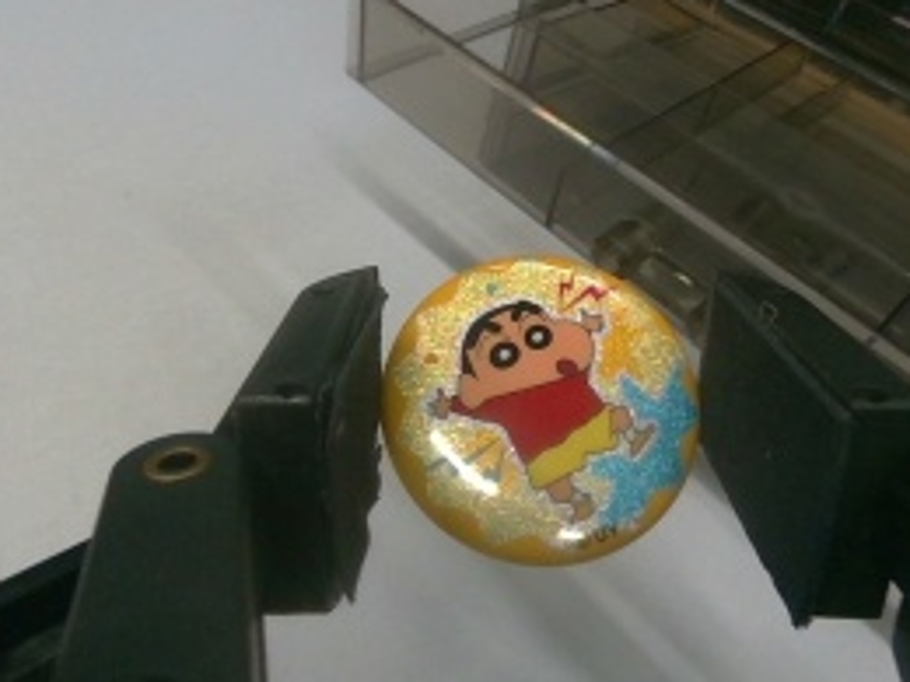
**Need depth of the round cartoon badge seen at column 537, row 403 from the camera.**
8.7 cm

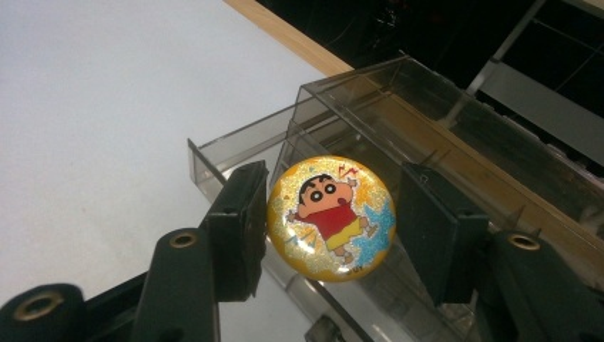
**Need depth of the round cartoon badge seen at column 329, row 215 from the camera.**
8.7 cm

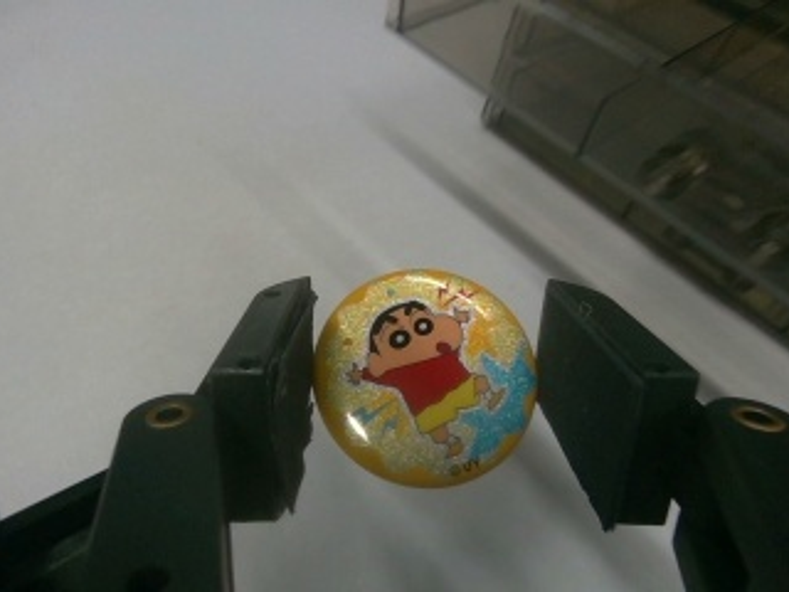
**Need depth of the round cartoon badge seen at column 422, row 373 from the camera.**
8.6 cm

